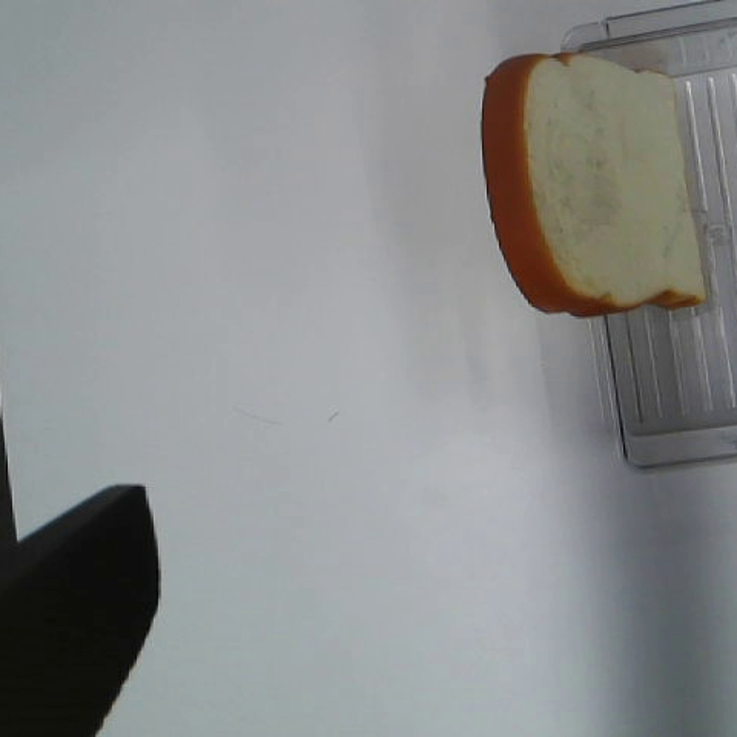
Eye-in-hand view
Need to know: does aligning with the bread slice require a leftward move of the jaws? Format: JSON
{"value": false}
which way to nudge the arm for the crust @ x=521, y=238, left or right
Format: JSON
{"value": "right"}
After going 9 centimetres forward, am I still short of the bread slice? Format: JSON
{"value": true}
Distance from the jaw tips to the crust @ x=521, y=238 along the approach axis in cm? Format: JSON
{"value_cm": 15.8}
